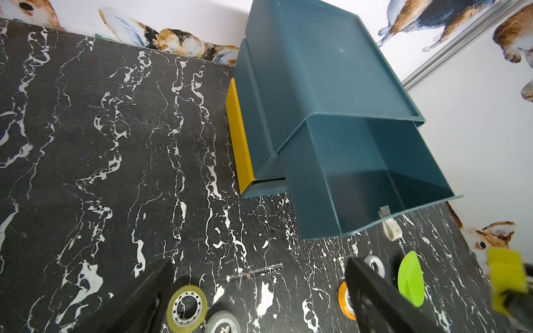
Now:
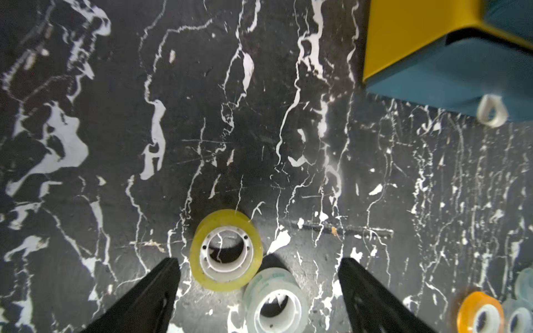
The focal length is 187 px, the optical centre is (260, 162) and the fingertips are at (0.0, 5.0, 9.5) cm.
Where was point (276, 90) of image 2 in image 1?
[199, 213]
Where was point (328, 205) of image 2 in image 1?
[241, 262]
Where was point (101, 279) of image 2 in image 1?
out of view
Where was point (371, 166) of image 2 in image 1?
[258, 232]
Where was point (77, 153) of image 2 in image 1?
[97, 284]
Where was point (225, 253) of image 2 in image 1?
[187, 312]
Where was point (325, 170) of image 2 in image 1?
[234, 244]
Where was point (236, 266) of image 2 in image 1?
[194, 315]
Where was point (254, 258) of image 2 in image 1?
[203, 306]
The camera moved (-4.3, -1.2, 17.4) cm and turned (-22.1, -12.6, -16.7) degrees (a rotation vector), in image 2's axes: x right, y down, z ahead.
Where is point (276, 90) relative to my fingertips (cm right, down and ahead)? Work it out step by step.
In image 1: (199, 213)
Lens distortion: small, but non-square pixels can throw off triangulation
Estimated depth ≈ 14.7 cm
Right of the camera ≈ 1.2 cm
Down from the camera ≈ -5.3 cm
Offset = (right, down, depth) − fingertips = (1.2, -5.3, 14.7) − (0.0, 5.0, 9.5) = (1.2, -10.3, 5.2) cm
Is that point where the fingertips would close? no
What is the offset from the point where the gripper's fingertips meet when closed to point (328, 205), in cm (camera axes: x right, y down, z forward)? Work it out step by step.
In image 1: (241, 262)
Lens distortion: small
With the camera's turn undone = (241, 262) rotated by (22.1, 12.6, 16.7) degrees = (267, 179)
Shift in x = 267 − 328 = -61 px
Pixels from centre = 267 − 260 = 7 px
Depth = (focal length × move right − pixels from centre × move ahead) / shift = (187 × (-4.3) − 7 × 17.4) / (-61) = (-804.1 − 121.8) / (-61) = -925.9 / (-61) = 15.2 cm
Right of the camera ≈ 5.5 cm
Down from the camera ≈ 3.3 cm
Offset = (right, down, depth) − fingertips = (5.5, 3.3, 15.2) − (0.0, 5.0, 9.5) = (5.5, -1.7, 5.7) cm
Is that point where the fingertips would close? no
